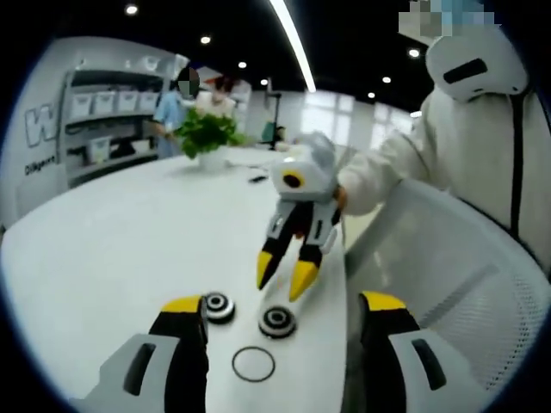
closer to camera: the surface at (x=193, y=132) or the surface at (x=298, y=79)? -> the surface at (x=193, y=132)
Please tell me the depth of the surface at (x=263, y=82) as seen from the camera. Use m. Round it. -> around 4.0 metres
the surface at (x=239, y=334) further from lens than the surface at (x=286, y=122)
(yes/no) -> no
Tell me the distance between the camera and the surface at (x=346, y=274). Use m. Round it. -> around 0.3 metres
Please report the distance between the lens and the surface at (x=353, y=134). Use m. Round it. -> around 4.1 metres
